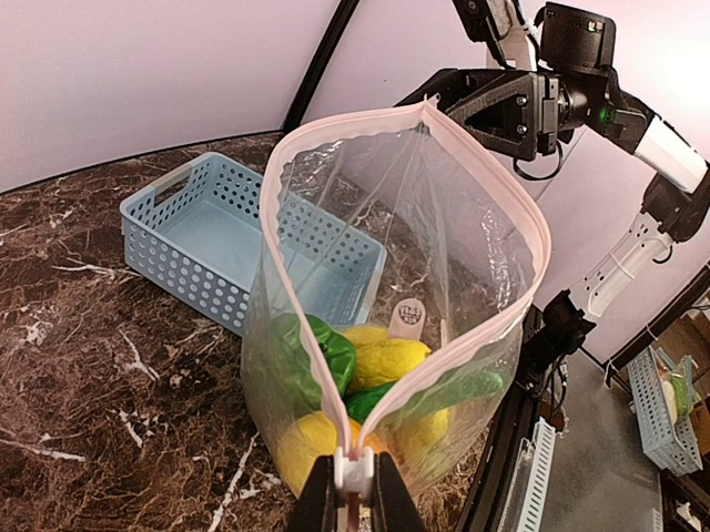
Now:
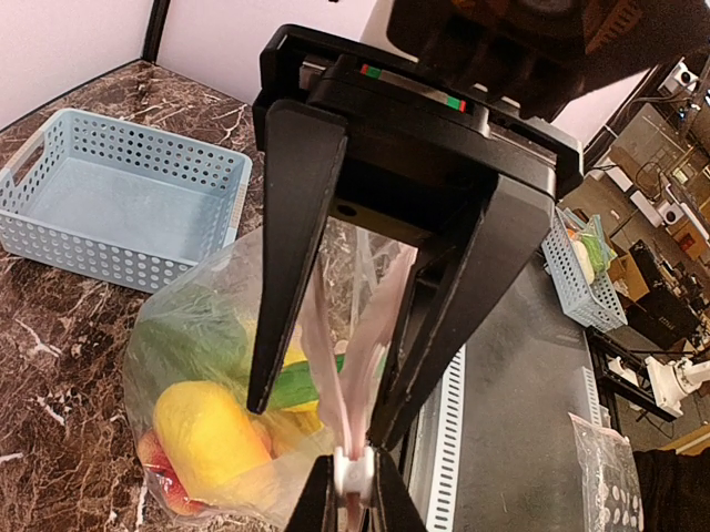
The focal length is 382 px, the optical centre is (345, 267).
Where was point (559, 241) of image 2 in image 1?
[649, 379]
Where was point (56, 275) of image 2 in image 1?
[171, 303]
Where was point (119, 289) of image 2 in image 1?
[233, 337]
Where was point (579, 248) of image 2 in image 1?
[667, 388]
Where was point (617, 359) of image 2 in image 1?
[686, 505]
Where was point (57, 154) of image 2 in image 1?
[196, 193]
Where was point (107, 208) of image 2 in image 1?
[235, 258]
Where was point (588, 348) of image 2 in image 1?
[660, 491]
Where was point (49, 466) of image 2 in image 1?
[110, 480]
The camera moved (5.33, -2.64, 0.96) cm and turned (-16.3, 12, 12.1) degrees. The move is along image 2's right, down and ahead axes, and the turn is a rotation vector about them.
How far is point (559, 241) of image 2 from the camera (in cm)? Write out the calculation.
Same point in image 1: (649, 379)
Lens distortion: too large to triangulate
Depth by eye ≈ 80.1 cm
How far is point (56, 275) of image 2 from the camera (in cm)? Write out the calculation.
Same point in image 1: (171, 303)
Lens distortion: too large to triangulate
Depth by eye ≈ 34.8 cm
